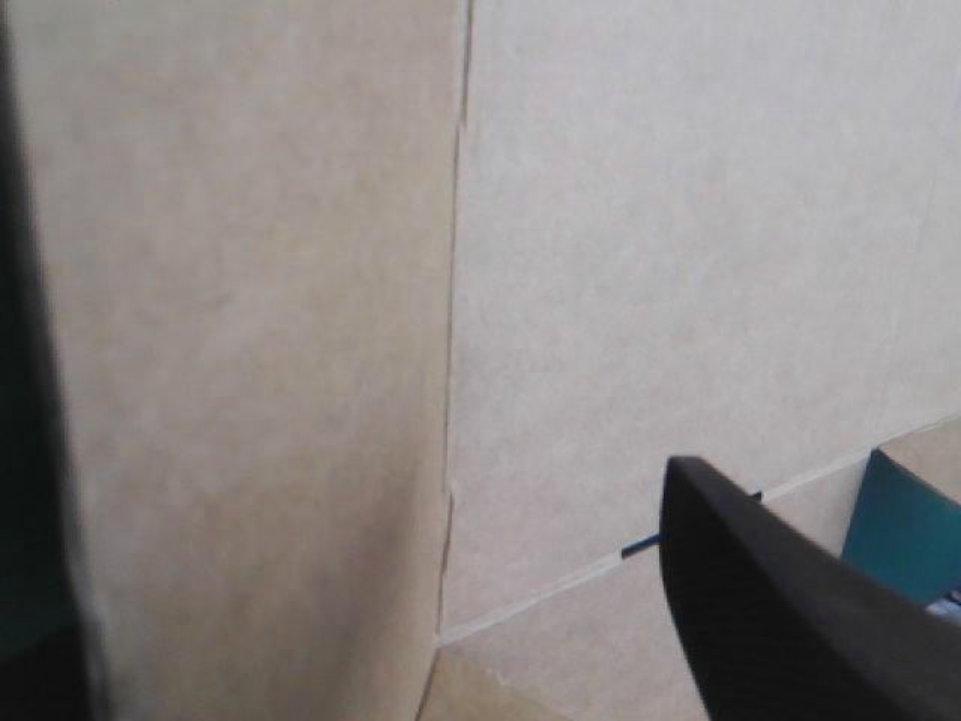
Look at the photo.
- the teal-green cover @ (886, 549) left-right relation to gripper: Right.
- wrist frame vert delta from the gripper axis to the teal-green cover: 12 cm down.
